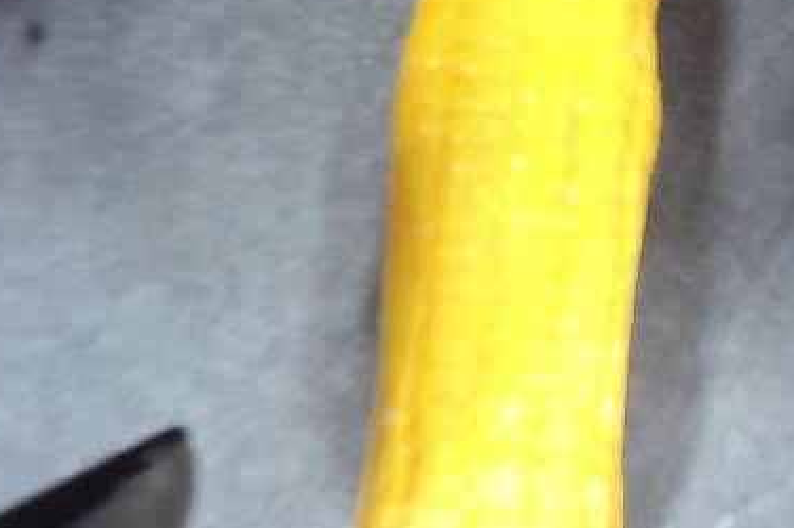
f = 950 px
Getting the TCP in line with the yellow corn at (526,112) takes 0.0 cm to the left and 4.5 cm up.
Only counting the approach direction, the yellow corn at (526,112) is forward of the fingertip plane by 1.6 cm.
